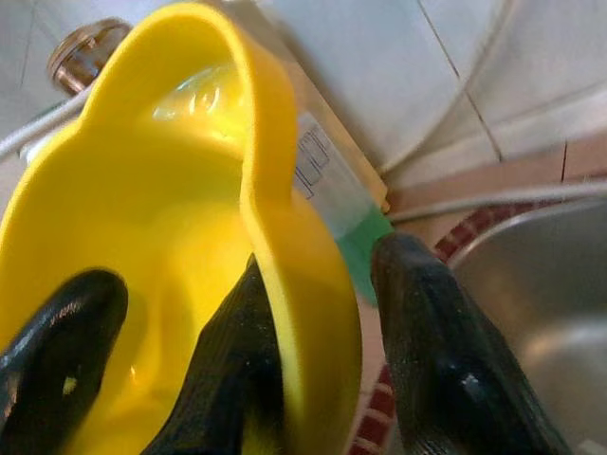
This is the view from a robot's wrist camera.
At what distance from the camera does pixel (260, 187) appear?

Close to 6.4 cm.

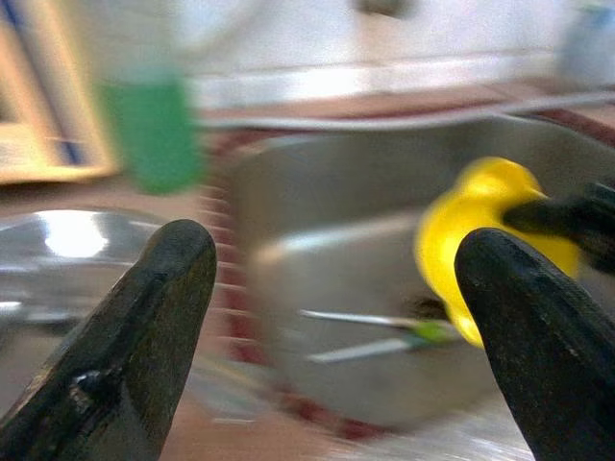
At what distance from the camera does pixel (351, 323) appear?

Close to 38.5 cm.

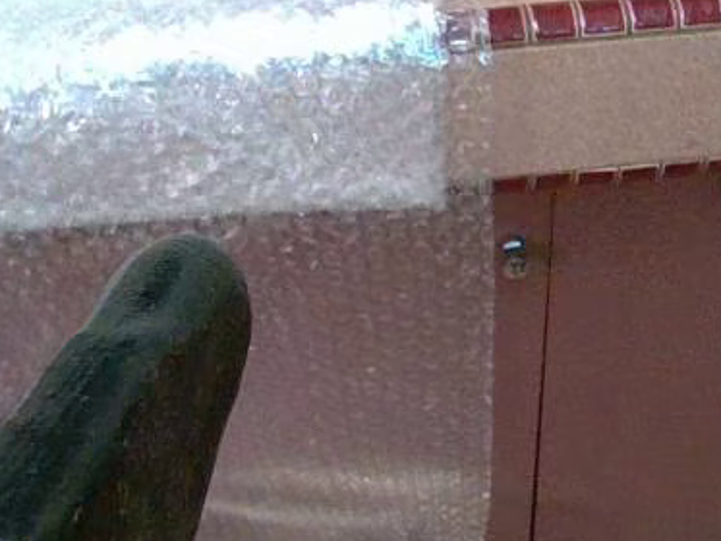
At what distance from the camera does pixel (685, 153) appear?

Close to 31.9 cm.

